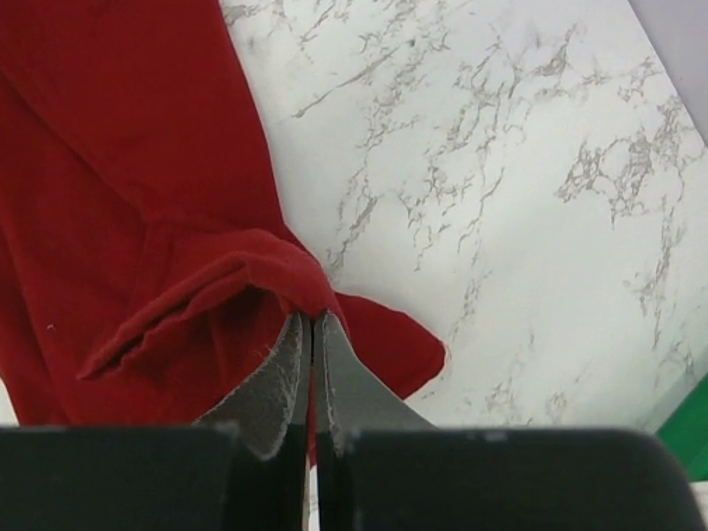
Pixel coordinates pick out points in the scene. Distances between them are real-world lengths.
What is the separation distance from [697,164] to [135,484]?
507mm

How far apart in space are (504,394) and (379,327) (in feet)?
0.389

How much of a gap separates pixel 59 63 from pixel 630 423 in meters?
0.457

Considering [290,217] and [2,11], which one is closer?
[2,11]

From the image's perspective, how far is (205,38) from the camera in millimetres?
307

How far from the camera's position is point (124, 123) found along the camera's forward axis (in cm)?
29.3

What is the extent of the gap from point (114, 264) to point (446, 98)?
239mm

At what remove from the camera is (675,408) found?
440 millimetres

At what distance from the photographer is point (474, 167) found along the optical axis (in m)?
0.382

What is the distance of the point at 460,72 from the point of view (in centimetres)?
37.7

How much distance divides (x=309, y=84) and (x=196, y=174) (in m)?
0.096

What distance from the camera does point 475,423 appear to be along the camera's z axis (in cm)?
38.8

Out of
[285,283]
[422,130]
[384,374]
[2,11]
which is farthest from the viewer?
[422,130]

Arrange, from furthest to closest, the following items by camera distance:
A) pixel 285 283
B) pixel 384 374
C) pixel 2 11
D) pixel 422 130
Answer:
1. pixel 422 130
2. pixel 384 374
3. pixel 2 11
4. pixel 285 283

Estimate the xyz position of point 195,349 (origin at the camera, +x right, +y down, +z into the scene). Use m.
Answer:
(-0.090, 0.048, 0.308)

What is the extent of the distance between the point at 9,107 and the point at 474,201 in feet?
0.948

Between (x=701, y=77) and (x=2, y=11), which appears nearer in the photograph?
(x=2, y=11)

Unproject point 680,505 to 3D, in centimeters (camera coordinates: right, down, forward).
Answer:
(1.9, 1.4, 3.3)

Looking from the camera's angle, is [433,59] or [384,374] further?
[433,59]

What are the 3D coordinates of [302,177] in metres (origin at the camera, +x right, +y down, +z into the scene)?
(-0.033, -0.056, 0.346)

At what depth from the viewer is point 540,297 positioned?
40.1 centimetres

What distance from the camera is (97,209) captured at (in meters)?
0.293

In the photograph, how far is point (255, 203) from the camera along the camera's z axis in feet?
1.042
